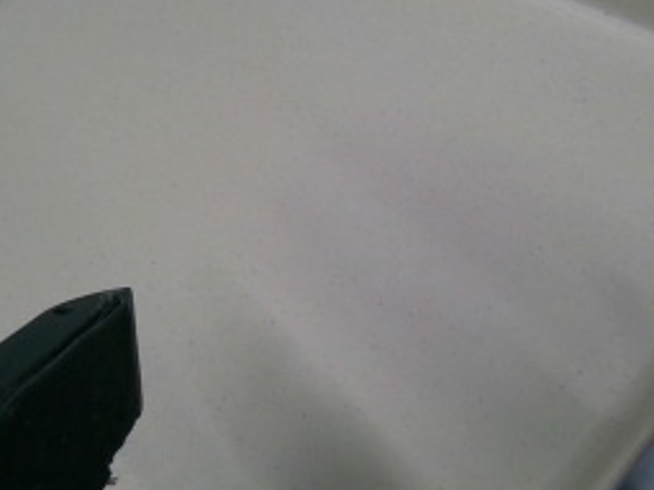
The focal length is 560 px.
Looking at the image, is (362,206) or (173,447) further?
(362,206)

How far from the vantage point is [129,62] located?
0.207m

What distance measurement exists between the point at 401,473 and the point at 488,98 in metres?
0.109

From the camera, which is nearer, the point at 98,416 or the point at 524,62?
the point at 98,416

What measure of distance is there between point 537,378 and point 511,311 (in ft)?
0.055

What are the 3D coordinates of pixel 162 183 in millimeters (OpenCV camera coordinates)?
(-50, -19, 172)

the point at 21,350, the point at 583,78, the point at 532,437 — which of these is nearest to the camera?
the point at 21,350

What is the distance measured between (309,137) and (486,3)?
7.8 centimetres

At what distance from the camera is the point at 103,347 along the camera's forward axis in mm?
73

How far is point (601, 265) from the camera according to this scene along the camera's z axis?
13.1 cm

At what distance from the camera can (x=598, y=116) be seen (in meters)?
0.154

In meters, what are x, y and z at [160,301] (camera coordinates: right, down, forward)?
(-0.044, 0.015, 0.150)

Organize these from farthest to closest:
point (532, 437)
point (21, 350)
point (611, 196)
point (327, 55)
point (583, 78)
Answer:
point (327, 55), point (583, 78), point (611, 196), point (532, 437), point (21, 350)

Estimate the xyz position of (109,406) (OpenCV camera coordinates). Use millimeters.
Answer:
(-29, 21, 74)

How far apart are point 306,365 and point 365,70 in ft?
0.327

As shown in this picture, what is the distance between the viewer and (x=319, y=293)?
0.466ft

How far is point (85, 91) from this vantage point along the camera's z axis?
0.203 metres

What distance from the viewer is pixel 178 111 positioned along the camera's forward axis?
0.188 metres

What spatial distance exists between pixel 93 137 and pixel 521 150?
136mm

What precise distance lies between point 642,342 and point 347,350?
6.7 cm

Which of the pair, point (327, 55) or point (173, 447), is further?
point (327, 55)

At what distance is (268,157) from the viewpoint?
170mm

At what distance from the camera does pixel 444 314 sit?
0.133m
